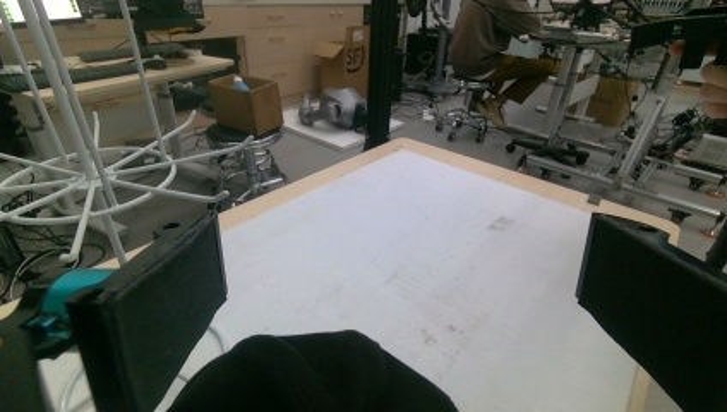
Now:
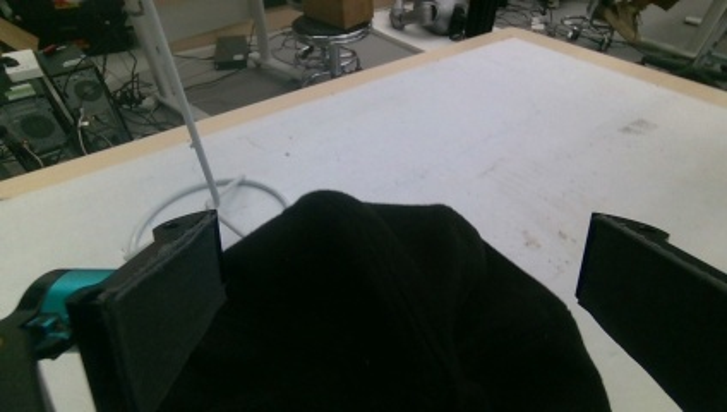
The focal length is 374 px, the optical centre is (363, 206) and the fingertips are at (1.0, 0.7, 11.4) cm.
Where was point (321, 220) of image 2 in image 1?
[258, 371]
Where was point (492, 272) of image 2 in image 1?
[392, 381]
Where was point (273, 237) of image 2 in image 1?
[216, 384]
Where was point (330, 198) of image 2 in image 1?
[260, 343]
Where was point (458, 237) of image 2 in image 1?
[363, 364]
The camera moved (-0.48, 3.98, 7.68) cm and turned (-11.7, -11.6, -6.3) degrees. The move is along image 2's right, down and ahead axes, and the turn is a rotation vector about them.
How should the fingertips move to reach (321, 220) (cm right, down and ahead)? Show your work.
Match in image 1: (258, 371)
Lens distortion: small
With the camera's turn undone = (258, 371) rotated by (11.7, 11.6, 6.3) degrees = (329, 275)
Disparity in y = 275 - 220 = 55 px
Pixels from centre = 275 - 206 = 69 px
Depth = (focal length * move down - pixels from centre * move ahead) / disparity = (374 * 3.98 - 69 * 7.68) / 55 = (1488.52 - 529.92) / 55 = 958.6 / 55 = 17.4 cm
Right of the camera = (x - centre x) * depth / focal length = (321 - 363) * 17.4 / 374 = -2.0 cm
Down from the camera = (y - centre y) * depth / focal length = (220 - 206) * 17.4 / 374 = 0.7 cm
From the fingertips = (right, down, depth) - fingertips = (-2.0, 0.7, 17.4) - (1.0, 0.7, 11.4) = (-3.0, 0.0, 6.0) cm
If I closed now, would that point be between the fingertips? no
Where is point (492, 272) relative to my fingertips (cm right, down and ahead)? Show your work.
Match in image 1: (392, 381)
Lens distortion: small
With the camera's turn undone = (392, 381) rotated by (11.7, 11.6, 6.3) degrees = (451, 305)
Disparity in x = 451 - 492 = -41 px
Pixels from centre = 451 - 363 = 88 px
Depth = (focal length * move right - pixels from centre * move ahead) / disparity = (374 * (-0.48) - 88 * 7.68) / (-41) = (-179.52 - 675.84) / (-41) = -855.36 / (-41) = 20.9 cm
Right of the camera = (x - centre x) * depth / focal length = (492 - 363) * 20.9 / 374 = 7.2 cm
Down from the camera = (y - centre y) * depth / focal length = (272 - 206) * 20.9 / 374 = 3.7 cm
From the fingertips = (right, down, depth) - fingertips = (7.2, 3.7, 20.9) - (1.0, 0.7, 11.4) = (6.2, 3.0, 9.5) cm
If I closed now, would that point be between the fingertips? no
